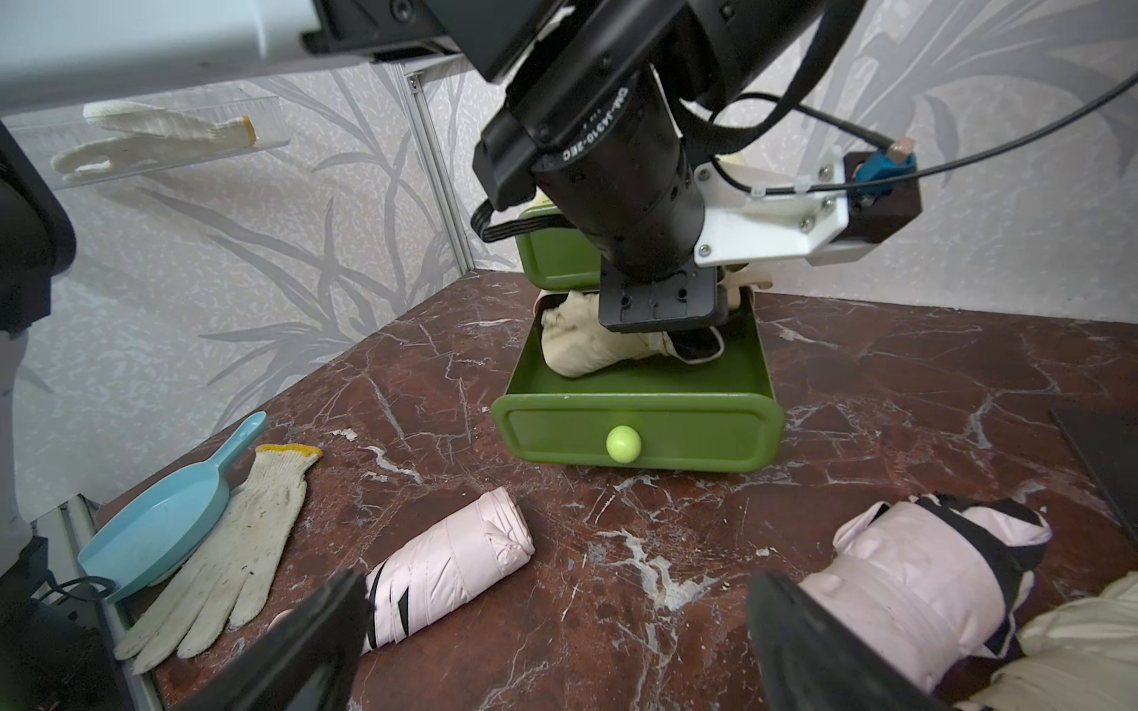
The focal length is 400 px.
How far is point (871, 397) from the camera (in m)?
0.399
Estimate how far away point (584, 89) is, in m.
0.134
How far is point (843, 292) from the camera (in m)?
0.571
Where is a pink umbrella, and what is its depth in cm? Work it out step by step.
Pixel: (455, 548)
Endpoints: (414, 538), (458, 607)
Size in the image = sqrt((458 - 414)**2 + (607 - 538)**2) = 82 px
True size ~ 5.9 cm
Depth = focal length * true size / size in the image = 400 * 5.9 / 82 = 28.8 cm
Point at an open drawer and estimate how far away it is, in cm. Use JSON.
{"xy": [677, 431], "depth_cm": 27.4}
